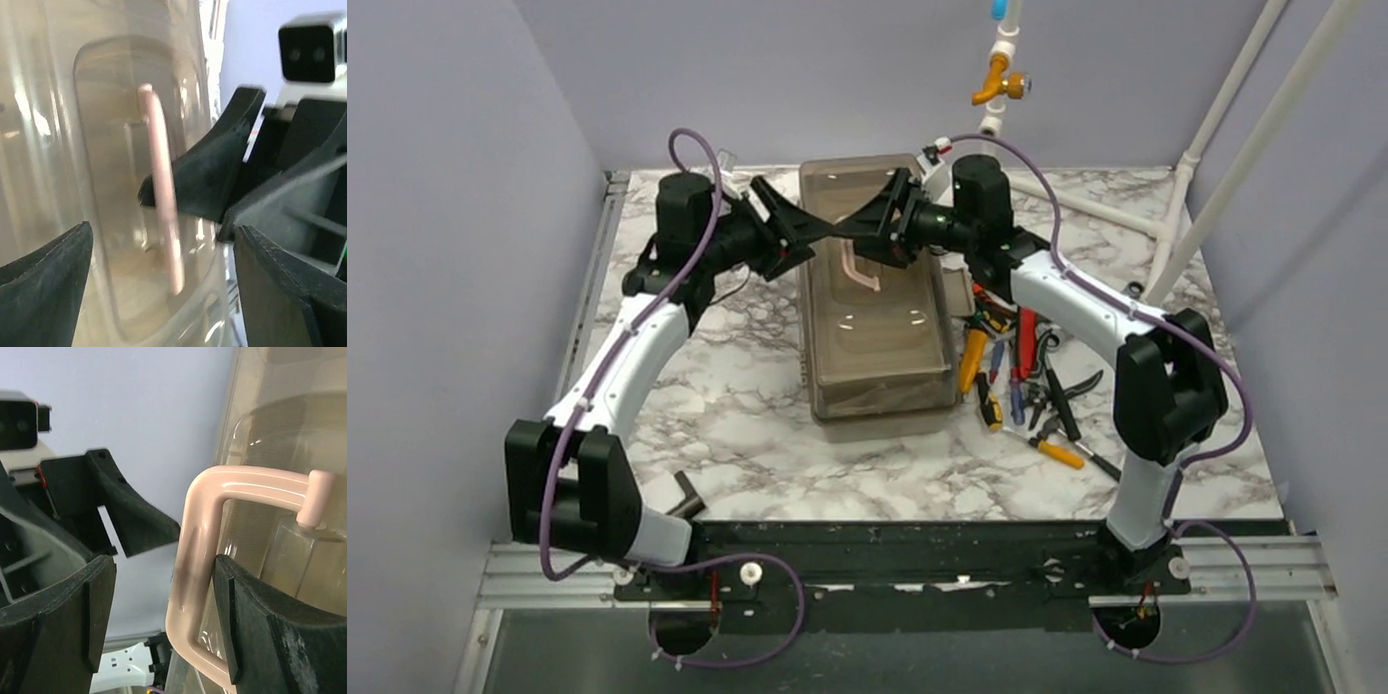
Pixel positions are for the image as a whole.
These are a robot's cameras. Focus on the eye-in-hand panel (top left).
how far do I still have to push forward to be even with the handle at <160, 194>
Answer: 0.041 m
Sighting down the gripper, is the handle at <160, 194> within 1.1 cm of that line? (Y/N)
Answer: N
